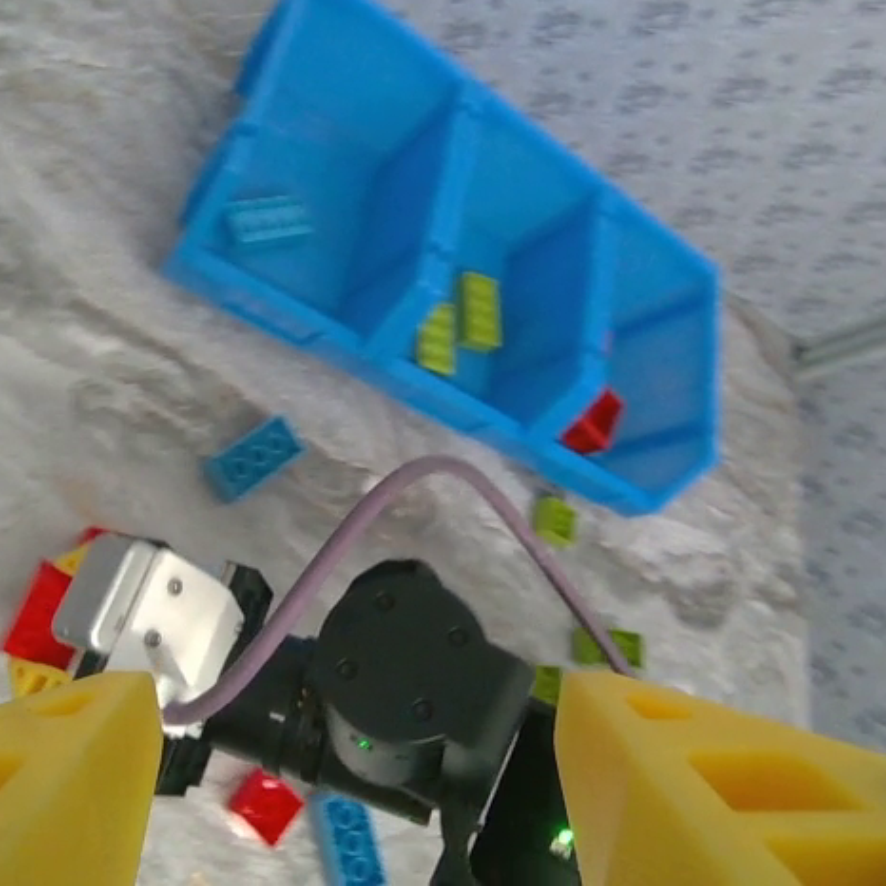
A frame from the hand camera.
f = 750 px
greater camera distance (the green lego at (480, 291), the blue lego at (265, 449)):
the green lego
